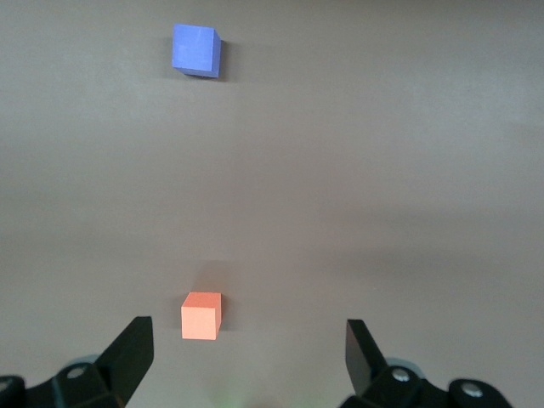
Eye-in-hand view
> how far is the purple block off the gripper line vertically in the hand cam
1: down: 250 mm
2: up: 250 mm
2
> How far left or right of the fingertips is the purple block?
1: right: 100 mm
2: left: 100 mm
2
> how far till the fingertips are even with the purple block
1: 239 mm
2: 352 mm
2
